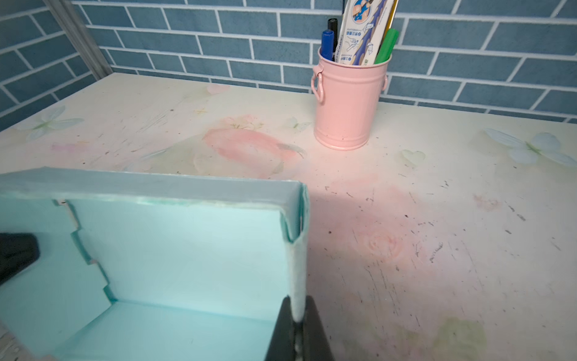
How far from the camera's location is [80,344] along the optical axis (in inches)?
5.59

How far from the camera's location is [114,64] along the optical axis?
1.950 ft

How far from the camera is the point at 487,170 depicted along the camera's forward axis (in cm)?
29.1

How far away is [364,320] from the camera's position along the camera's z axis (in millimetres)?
177

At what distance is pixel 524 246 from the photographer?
0.703 feet

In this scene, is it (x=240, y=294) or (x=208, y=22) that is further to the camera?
(x=208, y=22)

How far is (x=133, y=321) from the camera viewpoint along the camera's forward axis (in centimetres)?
15.6

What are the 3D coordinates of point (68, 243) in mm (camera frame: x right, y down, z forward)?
(-139, 37, 135)

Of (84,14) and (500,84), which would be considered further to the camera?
(84,14)

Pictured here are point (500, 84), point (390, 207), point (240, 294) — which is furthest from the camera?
point (500, 84)

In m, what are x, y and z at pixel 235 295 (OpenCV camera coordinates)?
(-0.038, 0.078, 0.148)

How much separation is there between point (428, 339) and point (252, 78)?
0.521 m

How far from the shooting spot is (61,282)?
135 mm

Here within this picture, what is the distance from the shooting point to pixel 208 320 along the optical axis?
0.513 feet

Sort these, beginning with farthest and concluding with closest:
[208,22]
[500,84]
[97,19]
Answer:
[97,19] → [208,22] → [500,84]

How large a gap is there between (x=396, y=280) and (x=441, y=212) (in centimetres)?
11.0

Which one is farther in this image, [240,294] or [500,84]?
[500,84]

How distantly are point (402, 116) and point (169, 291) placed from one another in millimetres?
431

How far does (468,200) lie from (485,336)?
15.1 cm

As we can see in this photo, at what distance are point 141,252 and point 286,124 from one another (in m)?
0.298

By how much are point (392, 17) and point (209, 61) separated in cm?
40.2

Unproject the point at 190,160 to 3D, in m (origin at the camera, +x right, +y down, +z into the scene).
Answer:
(-0.153, -0.028, 0.333)

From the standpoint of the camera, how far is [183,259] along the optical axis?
14.5 centimetres
